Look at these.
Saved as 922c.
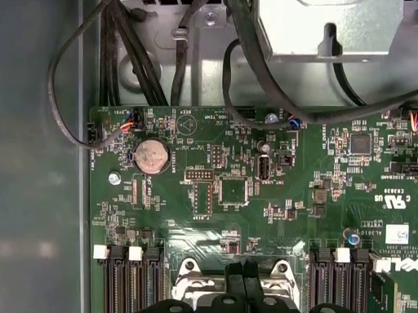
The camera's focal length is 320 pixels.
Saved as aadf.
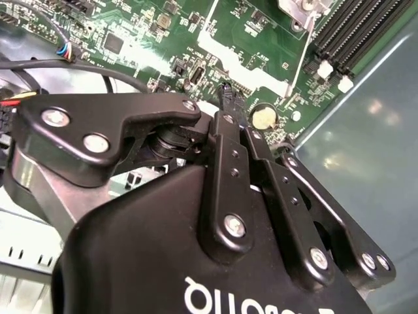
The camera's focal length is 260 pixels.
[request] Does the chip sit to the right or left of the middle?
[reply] Left.
